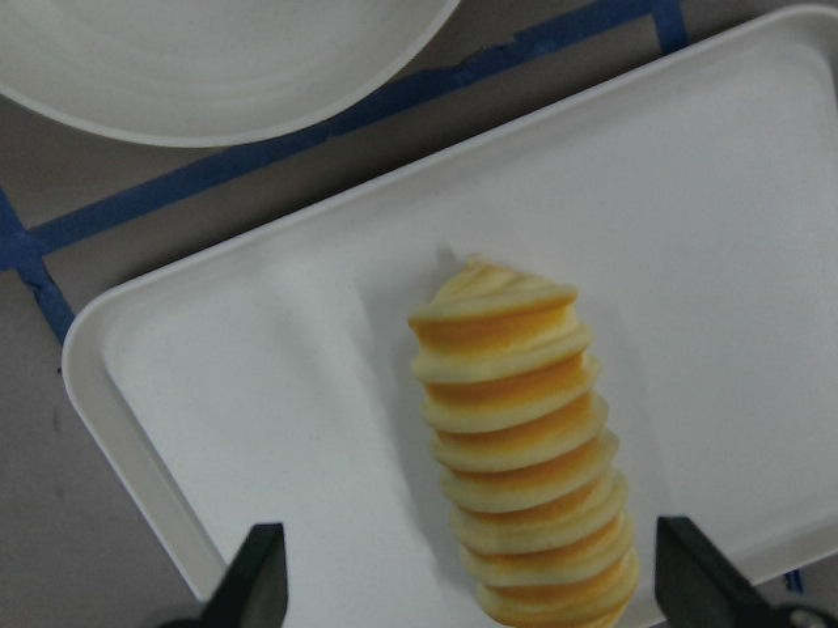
The lateral offset of the plate at column 242, row 386 from the gripper fingertips is 8 centimeters to the left.
